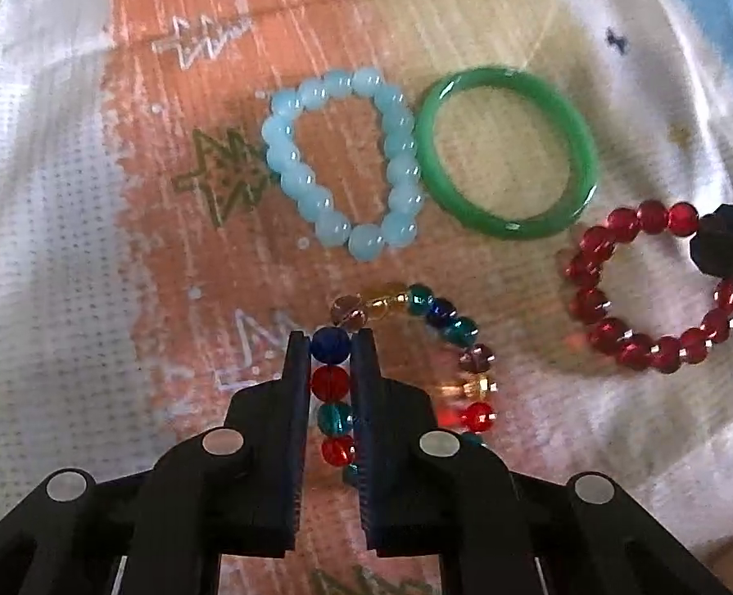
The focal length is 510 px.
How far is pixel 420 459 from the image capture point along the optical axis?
78 mm

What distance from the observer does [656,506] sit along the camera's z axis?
14.2 cm

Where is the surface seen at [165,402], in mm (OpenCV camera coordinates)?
(-58, 32, 136)

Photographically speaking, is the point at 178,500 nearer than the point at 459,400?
Yes

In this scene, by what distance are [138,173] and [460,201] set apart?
11.1cm

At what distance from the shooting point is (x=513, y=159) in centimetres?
17.6

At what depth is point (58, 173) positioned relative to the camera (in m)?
0.15

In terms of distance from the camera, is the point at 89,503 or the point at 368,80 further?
the point at 368,80

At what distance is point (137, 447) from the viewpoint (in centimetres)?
13.1

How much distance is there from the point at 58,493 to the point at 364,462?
0.05 meters

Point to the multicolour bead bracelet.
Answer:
[450,331]

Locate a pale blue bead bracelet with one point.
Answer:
(287, 160)

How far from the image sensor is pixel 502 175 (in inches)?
6.80

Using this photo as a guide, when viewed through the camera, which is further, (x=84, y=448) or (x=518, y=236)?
(x=518, y=236)

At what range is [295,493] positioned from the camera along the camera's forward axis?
76mm

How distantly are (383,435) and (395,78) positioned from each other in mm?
144

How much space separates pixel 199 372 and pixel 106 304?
0.121ft

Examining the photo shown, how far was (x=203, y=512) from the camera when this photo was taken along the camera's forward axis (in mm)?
66

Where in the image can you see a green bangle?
[581,143]

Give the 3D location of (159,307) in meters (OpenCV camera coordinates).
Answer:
(-0.063, 0.004, 0.145)
